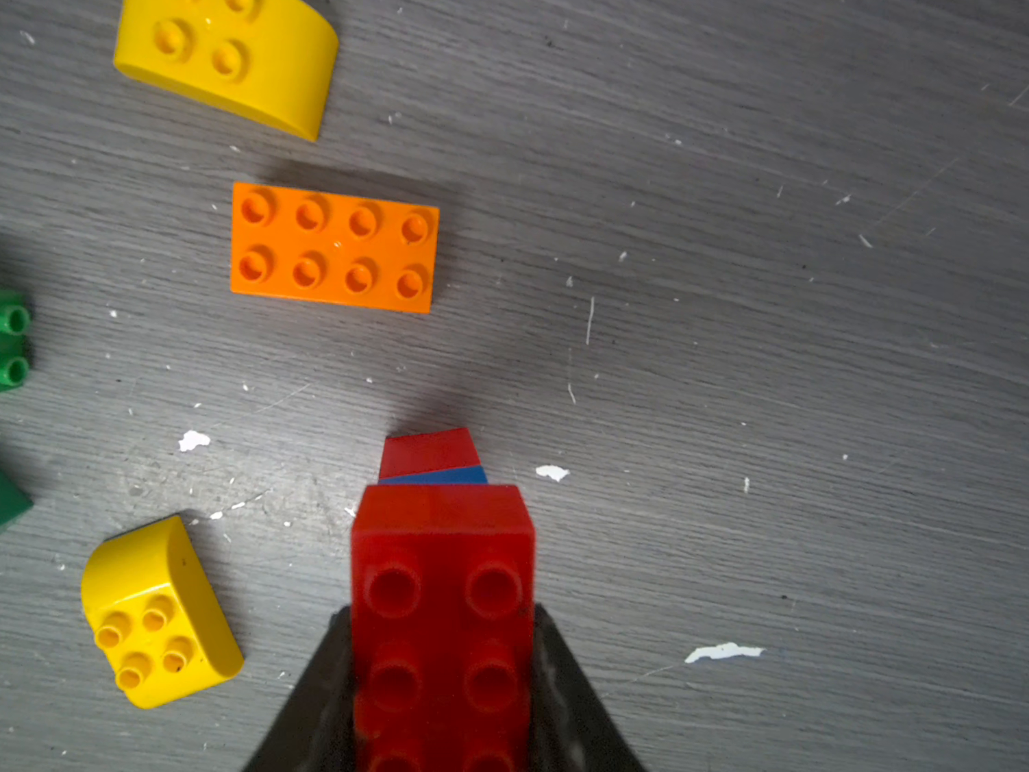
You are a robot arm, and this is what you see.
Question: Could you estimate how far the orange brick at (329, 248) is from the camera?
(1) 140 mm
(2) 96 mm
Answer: 1

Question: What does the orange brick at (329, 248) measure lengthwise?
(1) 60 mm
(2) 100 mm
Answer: 1

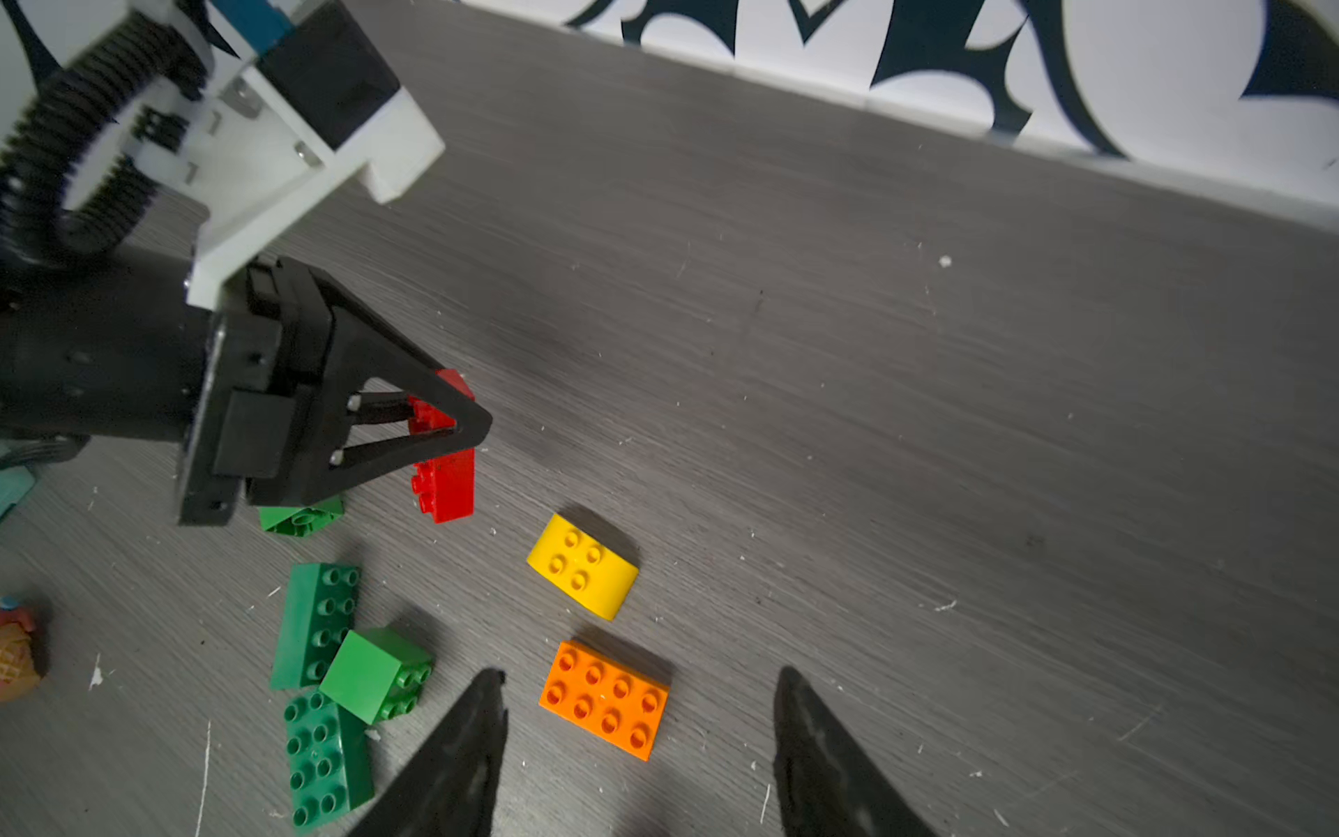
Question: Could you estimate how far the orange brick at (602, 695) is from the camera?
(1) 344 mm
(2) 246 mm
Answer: 2

